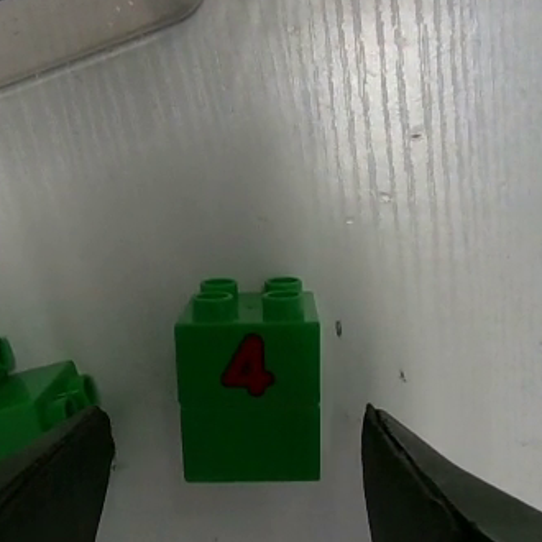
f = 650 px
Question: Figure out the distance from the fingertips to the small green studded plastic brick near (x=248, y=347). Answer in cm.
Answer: 2.0 cm.

